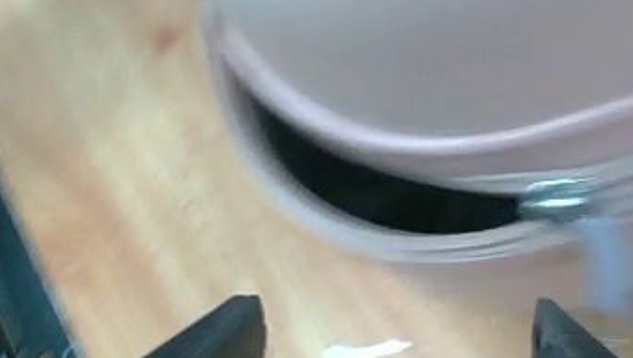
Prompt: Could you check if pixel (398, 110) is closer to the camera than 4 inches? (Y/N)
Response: N.

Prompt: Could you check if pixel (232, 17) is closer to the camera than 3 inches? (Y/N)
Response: N.

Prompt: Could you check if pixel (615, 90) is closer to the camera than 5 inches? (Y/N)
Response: N.

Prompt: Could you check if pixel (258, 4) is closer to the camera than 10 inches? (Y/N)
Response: Y.

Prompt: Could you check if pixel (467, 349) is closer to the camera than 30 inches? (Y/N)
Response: Y.

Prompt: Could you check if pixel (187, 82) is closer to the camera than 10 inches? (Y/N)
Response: N.

